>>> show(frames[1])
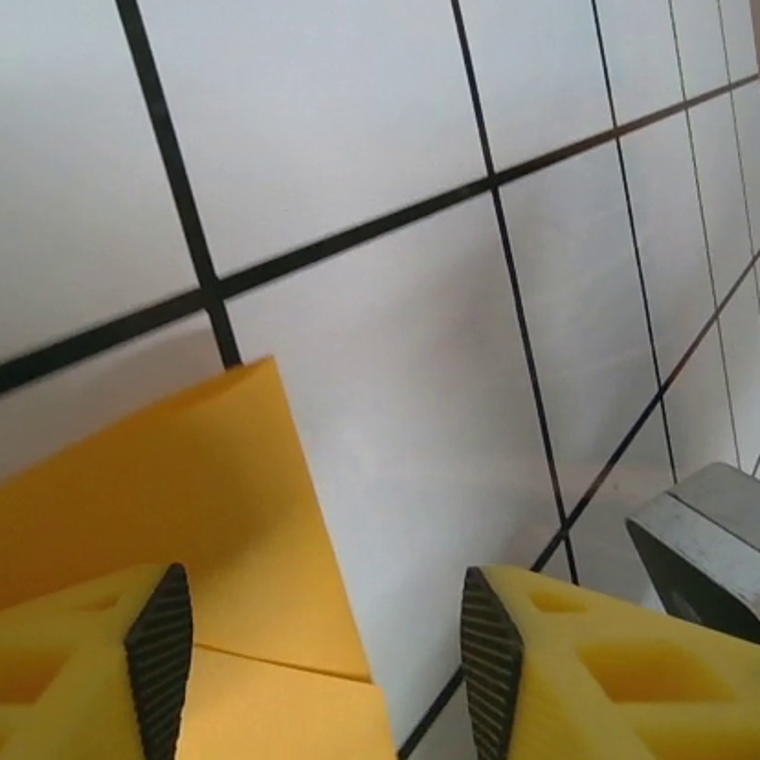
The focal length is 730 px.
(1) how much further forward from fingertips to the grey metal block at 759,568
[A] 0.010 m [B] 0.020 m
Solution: B
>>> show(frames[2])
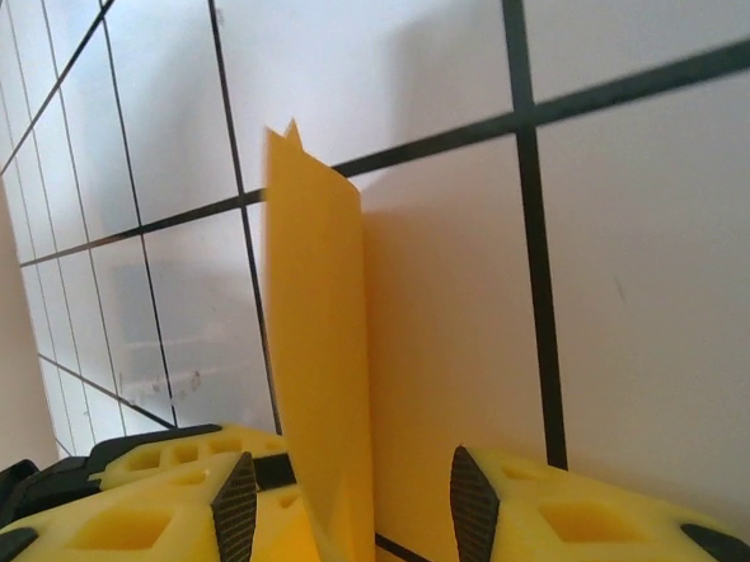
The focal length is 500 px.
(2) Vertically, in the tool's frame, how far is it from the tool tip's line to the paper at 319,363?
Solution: 0.015 m up
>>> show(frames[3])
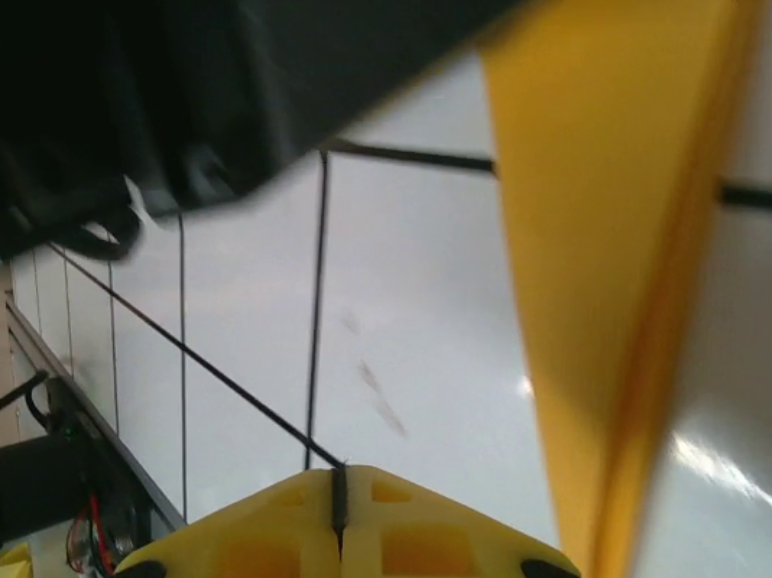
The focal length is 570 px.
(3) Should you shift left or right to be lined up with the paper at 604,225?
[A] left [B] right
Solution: B
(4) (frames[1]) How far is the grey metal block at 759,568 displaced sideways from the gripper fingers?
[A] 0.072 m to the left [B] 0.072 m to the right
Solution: B
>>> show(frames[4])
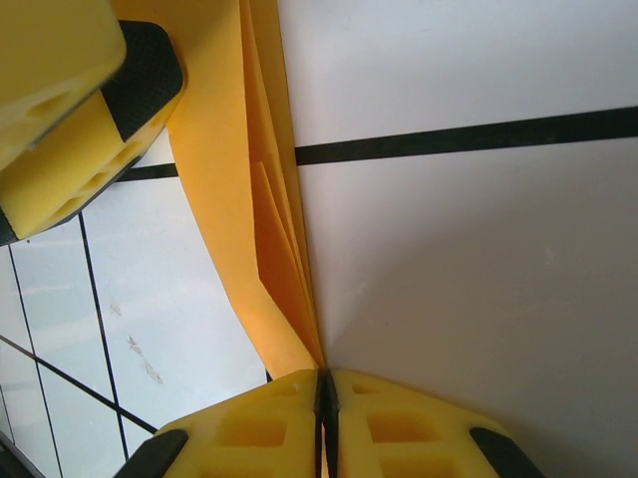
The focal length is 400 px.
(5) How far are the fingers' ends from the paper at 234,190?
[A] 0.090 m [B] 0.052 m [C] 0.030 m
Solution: B
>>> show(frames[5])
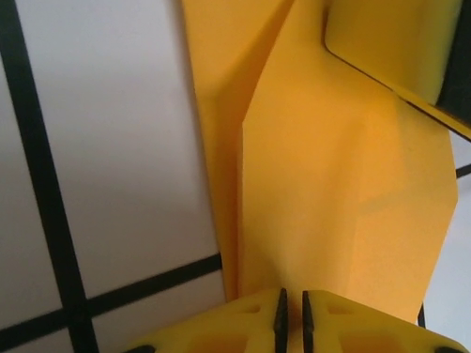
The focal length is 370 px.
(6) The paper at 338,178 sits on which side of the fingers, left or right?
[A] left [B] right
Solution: B
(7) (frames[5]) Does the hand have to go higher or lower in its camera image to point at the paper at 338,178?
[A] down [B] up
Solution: B
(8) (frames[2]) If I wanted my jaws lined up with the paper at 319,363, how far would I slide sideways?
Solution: 0.007 m to the left
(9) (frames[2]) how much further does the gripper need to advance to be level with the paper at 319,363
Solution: 0.015 m
